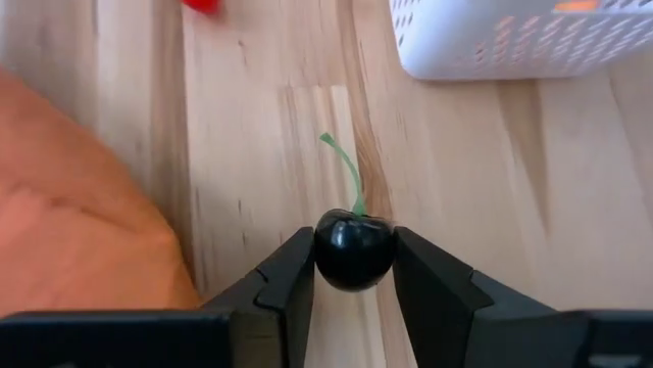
camera depth of the thin green stem located at (358,203): 17 centimeters
lens-to-surface at (579,242) distance: 19 centimeters
deeper object, the surface at (53,99) vs the surface at (135,233): The surface at (53,99)
the surface at (575,103) to the thin green stem located at (358,203) dist: 16 centimeters
